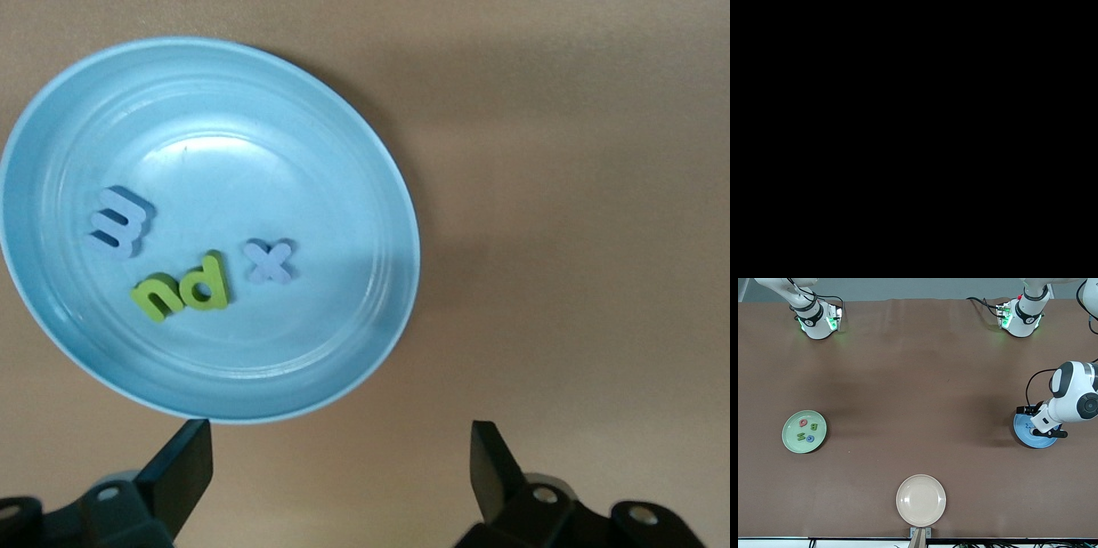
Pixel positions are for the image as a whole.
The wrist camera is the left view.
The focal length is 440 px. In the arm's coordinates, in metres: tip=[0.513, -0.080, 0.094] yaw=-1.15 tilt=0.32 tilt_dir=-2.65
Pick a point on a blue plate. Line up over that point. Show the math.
Blue plate: pixel (343, 137)
Spot straight below the gripper: (345, 324)
Gap right in the picture ≈ 0.004 m
Gap up in the picture ≈ 0.101 m
Picture right, in the arm's axes = (cos(yaw), sin(yaw)) = (cos(-1.15), sin(-1.15)) = (0.408, -0.913)
Picture up, in the arm's axes = (-sin(yaw), cos(yaw)) = (0.913, 0.408)
Move = gap right × picture right + gap up × picture up = 0.004 × (0.408, -0.913) + 0.101 × (0.913, 0.408) = (0.094, 0.038) m
Target = tip + move = (0.513, -0.080) + (0.094, 0.038) = (0.607, -0.042) m
Length of the move = √(0.094² + 0.038²) = 0.101 m
Lined up before moving (within 0.02 m)? 0.101 ≥ 0.02, so no
